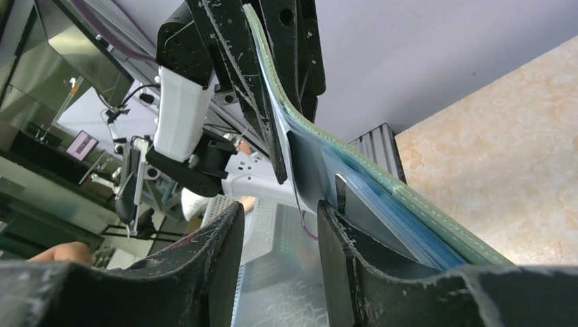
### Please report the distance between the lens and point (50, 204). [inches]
Roughly 174.3 in from the viewpoint.

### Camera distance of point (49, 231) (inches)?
Looks like 172.9 in.

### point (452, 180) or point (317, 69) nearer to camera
The closer one is point (317, 69).

